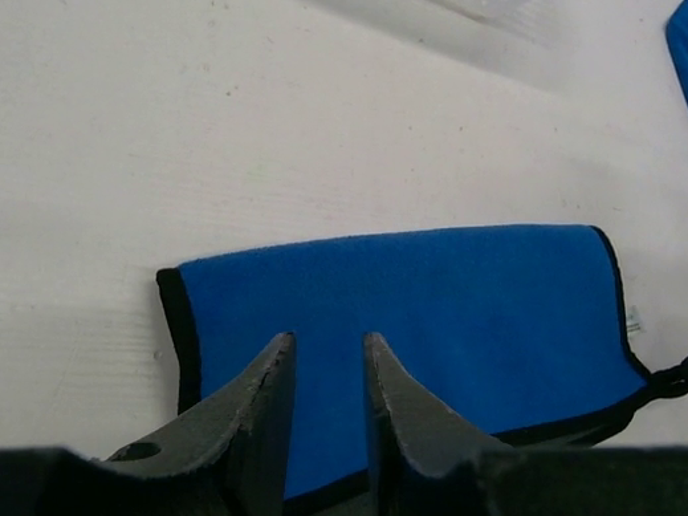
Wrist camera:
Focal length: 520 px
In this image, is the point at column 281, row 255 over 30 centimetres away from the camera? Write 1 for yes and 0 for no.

0

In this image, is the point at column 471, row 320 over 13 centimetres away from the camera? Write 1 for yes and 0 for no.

1

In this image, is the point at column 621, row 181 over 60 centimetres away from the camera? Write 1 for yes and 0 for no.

0

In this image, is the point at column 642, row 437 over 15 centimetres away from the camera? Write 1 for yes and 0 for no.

1

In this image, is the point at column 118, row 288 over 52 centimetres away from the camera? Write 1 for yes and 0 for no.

0

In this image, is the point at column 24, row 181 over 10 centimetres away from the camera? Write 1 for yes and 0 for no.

1

